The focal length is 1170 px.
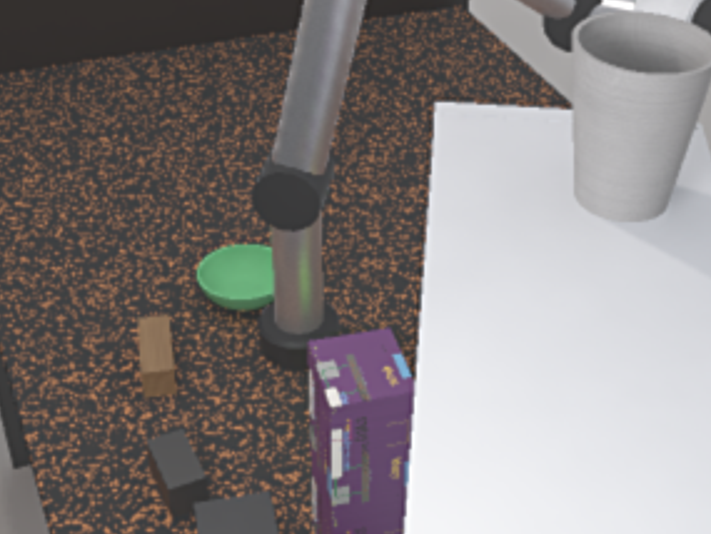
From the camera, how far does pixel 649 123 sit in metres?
0.639

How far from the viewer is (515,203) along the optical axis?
70.5 cm

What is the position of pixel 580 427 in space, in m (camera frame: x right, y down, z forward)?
(0.107, 0.076, 0.548)

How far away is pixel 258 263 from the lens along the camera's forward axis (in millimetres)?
1284

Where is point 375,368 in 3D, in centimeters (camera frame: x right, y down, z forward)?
(1.6, 7.3, 85.3)

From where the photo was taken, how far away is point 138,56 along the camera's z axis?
67.40 inches

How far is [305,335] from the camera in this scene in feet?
3.787

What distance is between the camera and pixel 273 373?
3.815 ft

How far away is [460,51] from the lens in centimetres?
174.2

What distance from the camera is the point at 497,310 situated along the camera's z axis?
0.620 meters

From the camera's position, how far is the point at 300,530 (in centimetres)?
100.1
